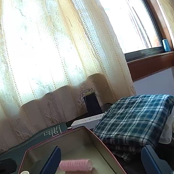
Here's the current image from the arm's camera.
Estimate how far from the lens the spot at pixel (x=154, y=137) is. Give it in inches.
Roughly 7.3 inches.
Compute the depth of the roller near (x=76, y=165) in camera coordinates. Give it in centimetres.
Roughly 22.5 centimetres.
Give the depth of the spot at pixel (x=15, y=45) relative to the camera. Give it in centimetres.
Roughly 51.8 centimetres.
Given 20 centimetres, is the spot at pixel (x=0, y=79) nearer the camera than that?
No.
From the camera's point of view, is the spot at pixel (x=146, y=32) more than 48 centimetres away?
Yes.
